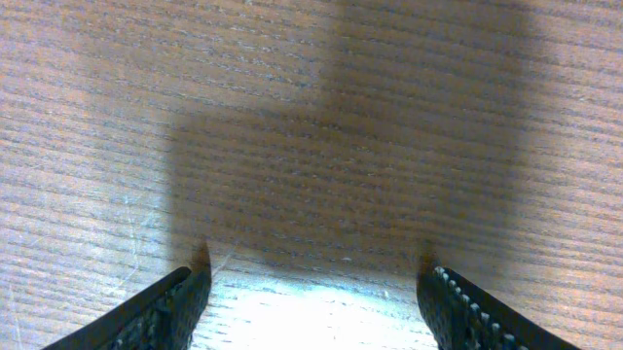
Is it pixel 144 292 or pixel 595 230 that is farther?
pixel 595 230

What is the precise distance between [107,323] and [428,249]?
82mm

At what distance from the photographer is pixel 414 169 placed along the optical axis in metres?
0.090

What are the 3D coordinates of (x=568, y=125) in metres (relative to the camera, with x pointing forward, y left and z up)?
(0.088, -0.072, 0.014)

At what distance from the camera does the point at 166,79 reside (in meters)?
0.085

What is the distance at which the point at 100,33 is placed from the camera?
3.27 inches

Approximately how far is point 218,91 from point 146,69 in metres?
0.020

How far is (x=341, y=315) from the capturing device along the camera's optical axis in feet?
0.323

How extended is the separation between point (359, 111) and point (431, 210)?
0.036 meters

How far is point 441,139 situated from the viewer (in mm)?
89

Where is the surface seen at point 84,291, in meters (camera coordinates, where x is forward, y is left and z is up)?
(0.096, 0.071, -0.036)

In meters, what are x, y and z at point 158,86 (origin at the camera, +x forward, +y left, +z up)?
(0.086, 0.042, 0.024)

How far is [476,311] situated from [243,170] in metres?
0.068

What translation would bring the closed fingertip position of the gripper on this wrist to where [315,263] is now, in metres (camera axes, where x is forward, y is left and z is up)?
(0.000, -0.002, 0.007)

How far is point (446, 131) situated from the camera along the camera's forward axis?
8.8 cm

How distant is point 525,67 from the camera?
0.280 ft

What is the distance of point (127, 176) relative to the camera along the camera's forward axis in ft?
0.296

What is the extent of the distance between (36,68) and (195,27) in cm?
4.5

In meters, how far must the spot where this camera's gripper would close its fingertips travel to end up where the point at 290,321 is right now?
0.014

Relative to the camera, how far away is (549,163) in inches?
3.55

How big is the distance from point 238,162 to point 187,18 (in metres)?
0.040

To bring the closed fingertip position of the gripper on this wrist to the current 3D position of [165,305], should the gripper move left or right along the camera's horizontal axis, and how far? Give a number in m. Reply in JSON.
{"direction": "left", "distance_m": 0.036}
